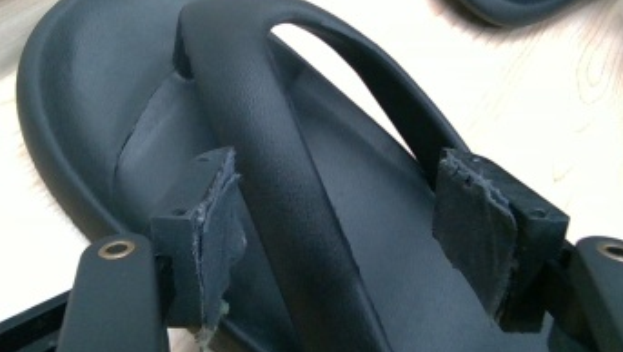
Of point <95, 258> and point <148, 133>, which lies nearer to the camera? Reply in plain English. Point <95, 258> is in front.
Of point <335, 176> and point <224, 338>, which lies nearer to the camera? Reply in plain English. Point <224, 338> is in front.
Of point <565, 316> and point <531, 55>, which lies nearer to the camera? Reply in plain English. Point <565, 316> is in front.
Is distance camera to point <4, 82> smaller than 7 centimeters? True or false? False.
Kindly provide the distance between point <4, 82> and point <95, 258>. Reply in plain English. Close to 13.4 centimeters.
